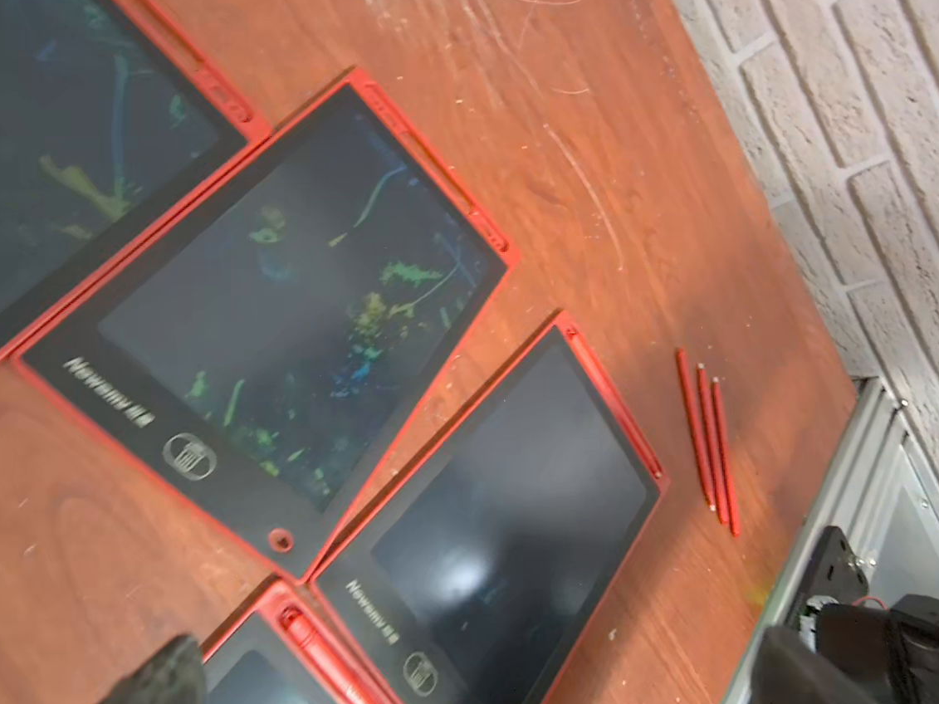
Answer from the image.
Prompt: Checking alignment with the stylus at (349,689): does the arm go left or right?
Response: Left

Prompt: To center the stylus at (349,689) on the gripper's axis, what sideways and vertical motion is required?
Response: Left: 6.2 centimetres, then down: 16.2 centimetres

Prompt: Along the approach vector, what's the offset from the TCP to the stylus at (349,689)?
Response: 9.4 centimetres

